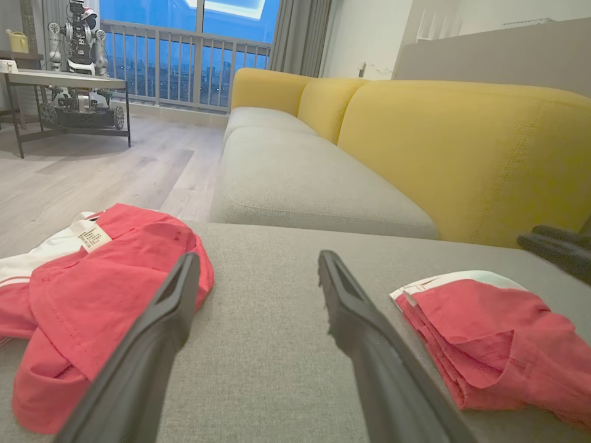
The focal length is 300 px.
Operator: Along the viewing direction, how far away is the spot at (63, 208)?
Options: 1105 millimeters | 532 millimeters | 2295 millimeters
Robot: 1105 millimeters
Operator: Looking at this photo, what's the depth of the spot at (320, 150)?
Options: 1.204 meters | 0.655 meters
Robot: 1.204 meters
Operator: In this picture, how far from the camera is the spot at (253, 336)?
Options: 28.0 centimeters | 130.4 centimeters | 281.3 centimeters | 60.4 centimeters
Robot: 28.0 centimeters
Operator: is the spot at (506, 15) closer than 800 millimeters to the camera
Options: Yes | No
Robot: No
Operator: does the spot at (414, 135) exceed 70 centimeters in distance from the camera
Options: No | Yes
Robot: Yes
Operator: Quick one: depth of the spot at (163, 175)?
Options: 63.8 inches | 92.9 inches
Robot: 63.8 inches
